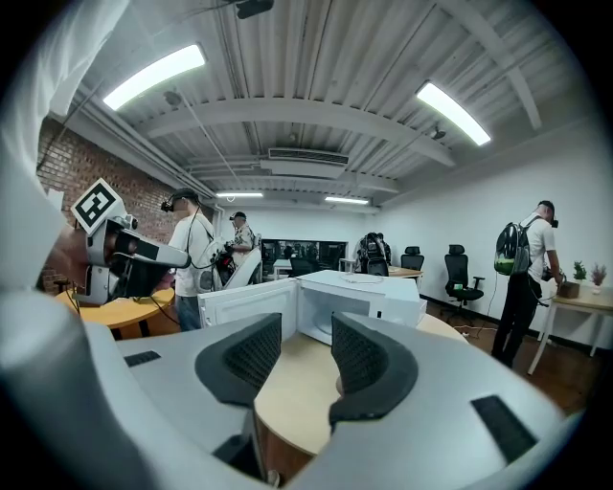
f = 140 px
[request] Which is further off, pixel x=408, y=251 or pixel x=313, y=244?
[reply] pixel x=313, y=244
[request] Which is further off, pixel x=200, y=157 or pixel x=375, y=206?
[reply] pixel x=375, y=206
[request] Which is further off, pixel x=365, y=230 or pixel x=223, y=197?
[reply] pixel x=365, y=230
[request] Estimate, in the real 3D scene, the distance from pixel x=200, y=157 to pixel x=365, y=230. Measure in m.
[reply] 5.04
